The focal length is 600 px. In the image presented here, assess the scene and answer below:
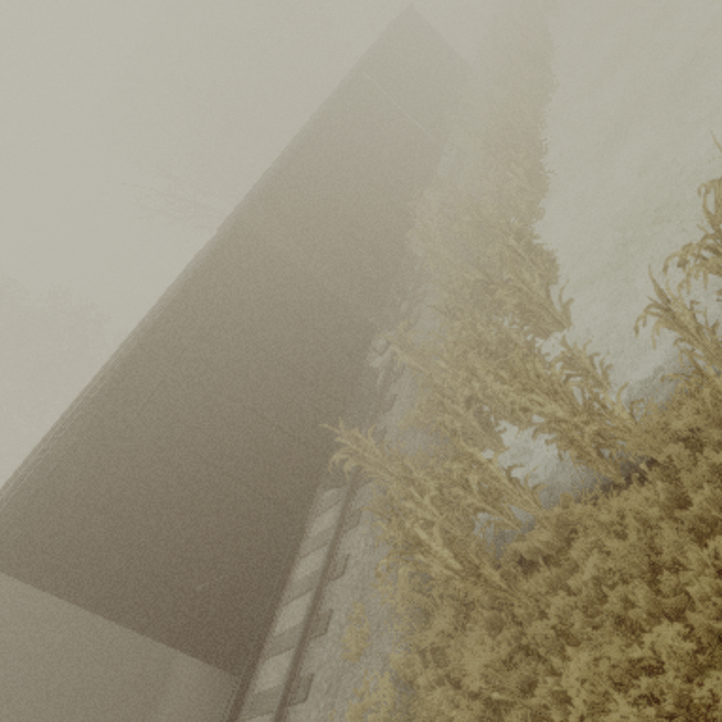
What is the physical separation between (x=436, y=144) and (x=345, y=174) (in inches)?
238

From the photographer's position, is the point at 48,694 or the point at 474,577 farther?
the point at 48,694

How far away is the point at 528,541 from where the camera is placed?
736 centimetres

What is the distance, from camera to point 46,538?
7691mm

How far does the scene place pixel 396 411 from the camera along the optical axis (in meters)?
12.9

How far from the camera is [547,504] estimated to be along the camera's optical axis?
8.03 metres

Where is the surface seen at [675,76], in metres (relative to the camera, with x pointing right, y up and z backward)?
(7.69, 6.89, -14.41)

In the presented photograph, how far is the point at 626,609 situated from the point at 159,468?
6.54 m

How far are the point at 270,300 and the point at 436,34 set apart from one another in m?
20.5

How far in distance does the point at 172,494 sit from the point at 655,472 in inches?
256

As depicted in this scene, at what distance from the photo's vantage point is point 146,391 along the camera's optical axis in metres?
9.60

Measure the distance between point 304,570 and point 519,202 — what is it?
9.96 meters

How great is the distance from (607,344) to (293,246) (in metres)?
7.55

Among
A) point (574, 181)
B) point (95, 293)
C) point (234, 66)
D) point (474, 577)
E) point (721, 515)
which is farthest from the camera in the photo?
point (95, 293)

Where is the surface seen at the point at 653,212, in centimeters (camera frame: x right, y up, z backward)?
(562, 284, -1122)

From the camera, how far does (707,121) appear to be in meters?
11.7

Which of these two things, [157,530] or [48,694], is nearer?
[157,530]

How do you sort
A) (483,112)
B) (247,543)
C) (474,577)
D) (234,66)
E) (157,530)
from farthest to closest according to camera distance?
(234,66) > (483,112) > (247,543) > (157,530) > (474,577)

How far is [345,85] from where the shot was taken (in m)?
18.8

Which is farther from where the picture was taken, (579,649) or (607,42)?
(607,42)

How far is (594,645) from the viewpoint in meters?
5.73
